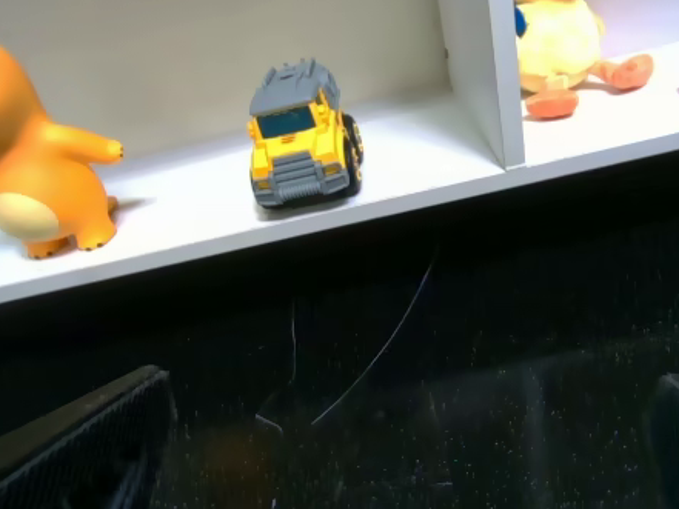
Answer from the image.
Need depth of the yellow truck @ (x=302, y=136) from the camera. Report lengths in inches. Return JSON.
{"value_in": 11.4}
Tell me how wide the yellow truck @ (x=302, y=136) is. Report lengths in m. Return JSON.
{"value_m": 0.069}
